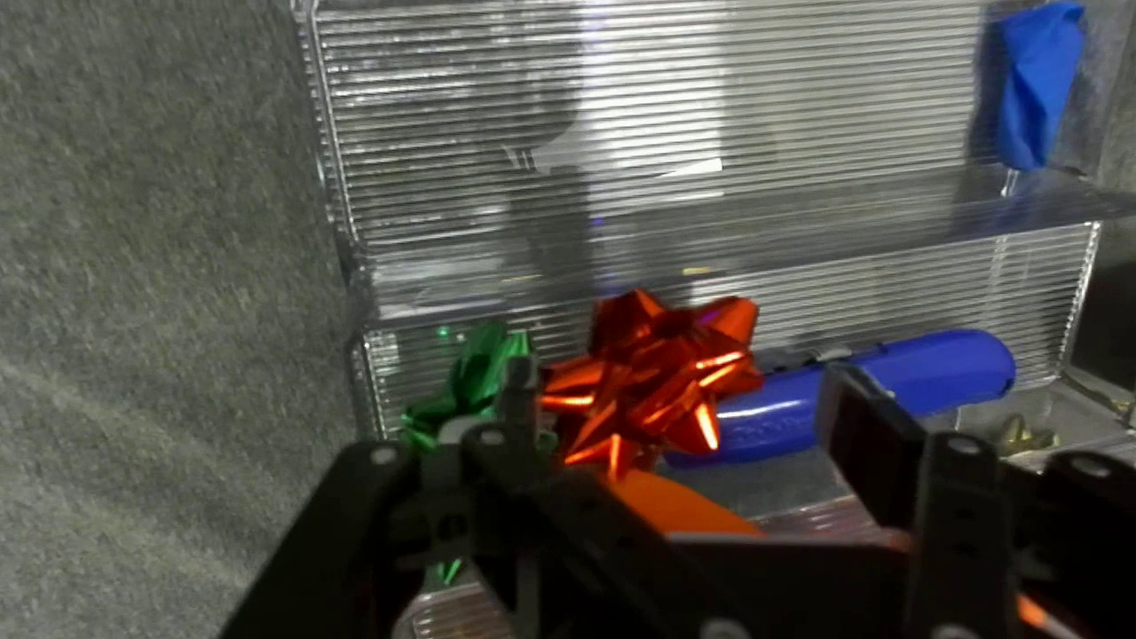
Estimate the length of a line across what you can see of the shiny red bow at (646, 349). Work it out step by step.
True size: about 4.1 cm
Opposite edges: (630, 292), (675, 451)
Apparent size = sqrt((675 - 630)^2 + (451 - 292)^2) = 165 px
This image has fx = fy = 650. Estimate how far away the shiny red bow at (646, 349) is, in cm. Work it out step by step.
Depth = focal length * true size / apparent size = 650 * 4.1 / 165 = 16.2 cm
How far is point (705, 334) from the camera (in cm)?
15.9
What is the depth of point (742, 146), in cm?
22.3
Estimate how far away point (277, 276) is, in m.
0.20
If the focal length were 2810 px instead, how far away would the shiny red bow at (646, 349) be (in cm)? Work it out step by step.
Depth = focal length * true size / apparent size = 2810 * 4.1 / 165 = 69.8 cm
